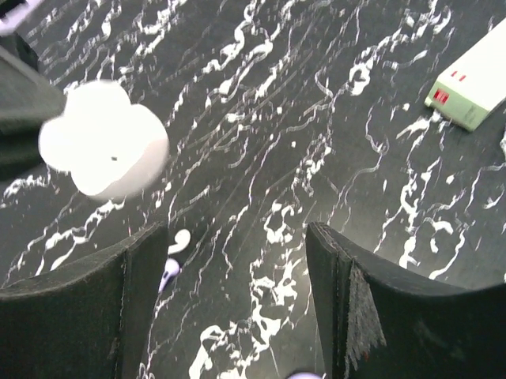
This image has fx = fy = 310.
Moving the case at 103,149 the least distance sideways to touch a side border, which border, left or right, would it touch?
Left.
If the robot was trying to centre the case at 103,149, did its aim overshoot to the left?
No.
